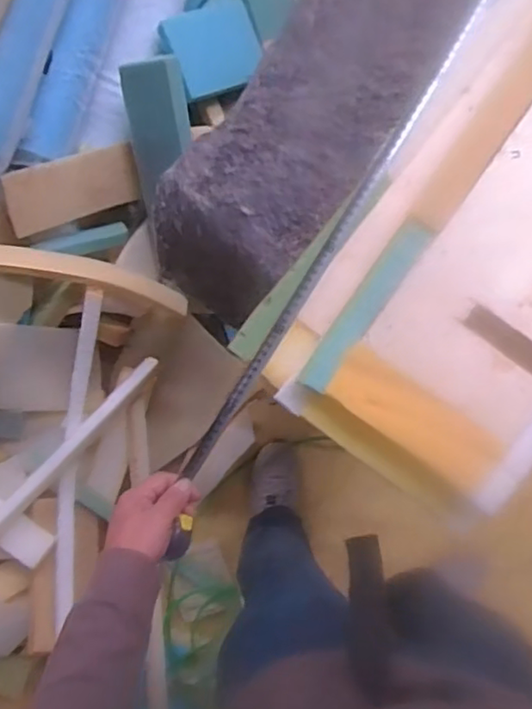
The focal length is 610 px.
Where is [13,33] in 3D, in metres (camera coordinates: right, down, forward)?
(-0.445, -0.555, 1.092)

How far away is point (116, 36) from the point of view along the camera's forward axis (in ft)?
4.066

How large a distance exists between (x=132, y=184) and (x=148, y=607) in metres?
0.945

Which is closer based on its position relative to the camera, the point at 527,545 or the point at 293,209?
the point at 293,209

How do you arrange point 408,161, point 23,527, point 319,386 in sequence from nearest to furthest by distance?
point 319,386
point 408,161
point 23,527

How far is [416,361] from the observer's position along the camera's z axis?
69.7 centimetres

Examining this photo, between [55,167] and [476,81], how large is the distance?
2.532 feet

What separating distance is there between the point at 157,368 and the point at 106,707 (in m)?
0.901

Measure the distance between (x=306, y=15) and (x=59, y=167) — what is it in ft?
1.900

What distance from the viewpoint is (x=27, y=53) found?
112.0 cm

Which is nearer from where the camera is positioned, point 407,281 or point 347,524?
point 407,281

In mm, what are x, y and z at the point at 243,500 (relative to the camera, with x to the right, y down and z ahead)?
(-55, 349, 1417)

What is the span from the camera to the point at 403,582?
3.815 feet

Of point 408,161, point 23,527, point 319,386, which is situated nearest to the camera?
point 319,386

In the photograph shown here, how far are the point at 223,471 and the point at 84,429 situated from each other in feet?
1.071

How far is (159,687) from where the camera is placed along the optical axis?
1314mm

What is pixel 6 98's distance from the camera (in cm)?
111.7

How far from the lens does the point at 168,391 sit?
1.354m

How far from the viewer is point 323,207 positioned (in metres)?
0.787

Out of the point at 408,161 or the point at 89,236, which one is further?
the point at 89,236

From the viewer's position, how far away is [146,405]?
135.3 cm

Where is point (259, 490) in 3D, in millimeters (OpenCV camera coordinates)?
(-16, 319, 1400)

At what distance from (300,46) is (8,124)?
595 millimetres
